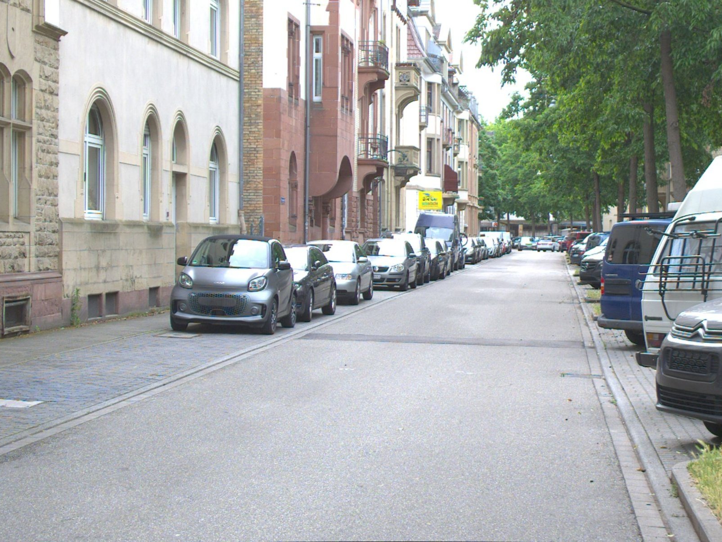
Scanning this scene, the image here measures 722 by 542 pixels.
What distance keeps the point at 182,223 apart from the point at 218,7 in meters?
5.73

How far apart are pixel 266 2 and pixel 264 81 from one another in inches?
85.4

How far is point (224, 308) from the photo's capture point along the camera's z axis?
24324 mm

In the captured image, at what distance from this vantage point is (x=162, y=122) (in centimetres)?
2969

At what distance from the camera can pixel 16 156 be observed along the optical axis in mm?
21796

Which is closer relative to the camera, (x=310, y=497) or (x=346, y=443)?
(x=310, y=497)

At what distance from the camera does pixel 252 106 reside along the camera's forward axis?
37.3 meters

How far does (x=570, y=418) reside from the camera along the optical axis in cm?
1443

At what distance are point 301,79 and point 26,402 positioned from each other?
98.1 ft

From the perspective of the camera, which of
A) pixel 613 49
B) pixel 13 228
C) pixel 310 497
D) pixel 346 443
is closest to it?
pixel 310 497

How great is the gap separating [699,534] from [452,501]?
1722 millimetres

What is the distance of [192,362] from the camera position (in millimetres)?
19428

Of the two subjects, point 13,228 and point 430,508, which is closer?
point 430,508

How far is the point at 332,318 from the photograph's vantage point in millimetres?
29515

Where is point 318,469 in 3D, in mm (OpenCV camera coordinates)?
(-301, 1394, 10921)

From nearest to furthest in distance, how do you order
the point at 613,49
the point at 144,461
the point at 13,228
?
1. the point at 144,461
2. the point at 13,228
3. the point at 613,49

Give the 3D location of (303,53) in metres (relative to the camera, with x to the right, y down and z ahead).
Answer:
(-1.67, -6.33, 45.23)

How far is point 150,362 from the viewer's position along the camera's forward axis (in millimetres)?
19151

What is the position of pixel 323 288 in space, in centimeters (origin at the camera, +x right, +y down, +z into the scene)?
(-69, 32, 2838)

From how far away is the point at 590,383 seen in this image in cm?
1841

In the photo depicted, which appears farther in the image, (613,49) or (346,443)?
(613,49)

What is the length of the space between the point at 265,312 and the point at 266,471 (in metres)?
13.5

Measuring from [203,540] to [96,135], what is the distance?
1751 centimetres
